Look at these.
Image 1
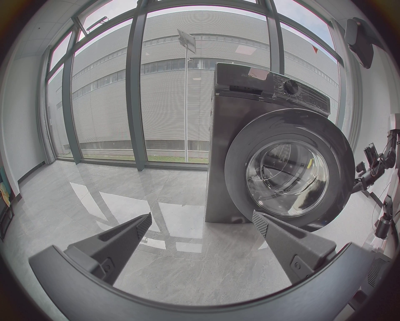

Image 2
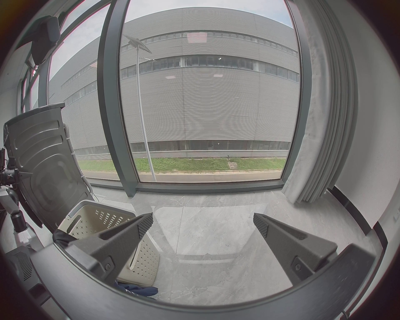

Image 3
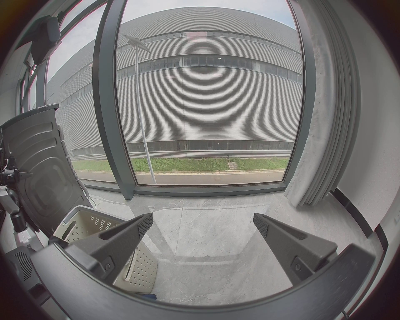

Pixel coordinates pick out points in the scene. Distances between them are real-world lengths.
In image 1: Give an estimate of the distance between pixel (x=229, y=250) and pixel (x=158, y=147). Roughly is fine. ~48 in.
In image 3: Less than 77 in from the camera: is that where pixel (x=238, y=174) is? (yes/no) Yes.
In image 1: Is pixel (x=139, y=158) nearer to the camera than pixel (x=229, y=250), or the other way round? Pixel (x=229, y=250).
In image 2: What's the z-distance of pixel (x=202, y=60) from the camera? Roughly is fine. ~22 in.
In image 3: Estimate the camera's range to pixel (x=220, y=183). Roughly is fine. ~37 in.
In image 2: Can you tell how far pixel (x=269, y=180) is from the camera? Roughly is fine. ~38 in.
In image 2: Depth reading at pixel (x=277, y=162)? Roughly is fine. ~35 in.
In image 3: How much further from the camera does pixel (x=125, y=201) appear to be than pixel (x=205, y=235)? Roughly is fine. ~9 in.
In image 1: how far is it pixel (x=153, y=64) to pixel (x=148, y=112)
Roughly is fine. ~21 in.
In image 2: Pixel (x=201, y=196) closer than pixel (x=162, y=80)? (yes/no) No.
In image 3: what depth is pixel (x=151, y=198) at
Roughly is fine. ~34 in.
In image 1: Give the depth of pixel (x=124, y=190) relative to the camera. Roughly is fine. ~35 in.
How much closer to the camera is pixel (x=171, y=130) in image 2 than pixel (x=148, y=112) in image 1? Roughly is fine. 13 in.
